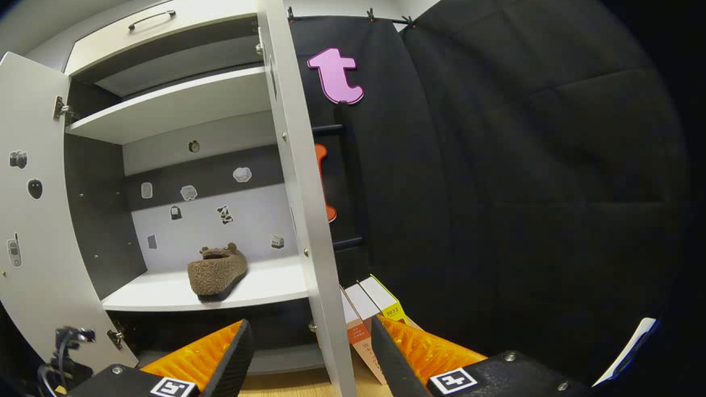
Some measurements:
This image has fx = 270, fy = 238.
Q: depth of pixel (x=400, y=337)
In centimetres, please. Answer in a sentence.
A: Pixel (x=400, y=337) appears at a camera distance of 11.6 centimetres.
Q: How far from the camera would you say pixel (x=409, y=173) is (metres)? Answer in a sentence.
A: The distance from the camera to pixel (x=409, y=173) is 1.033 metres.
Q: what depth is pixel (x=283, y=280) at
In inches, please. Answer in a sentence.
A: Pixel (x=283, y=280) lies at roughly 18.8 inches from the camera.
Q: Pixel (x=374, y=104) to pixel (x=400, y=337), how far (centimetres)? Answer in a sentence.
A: The straight-line distance between pixel (x=374, y=104) and pixel (x=400, y=337) is 101.6 centimetres.
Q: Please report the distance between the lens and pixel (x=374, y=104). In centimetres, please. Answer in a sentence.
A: Looking through the camera, pixel (x=374, y=104) is about 99.0 centimetres away.
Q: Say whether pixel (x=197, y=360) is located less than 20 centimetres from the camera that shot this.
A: Yep
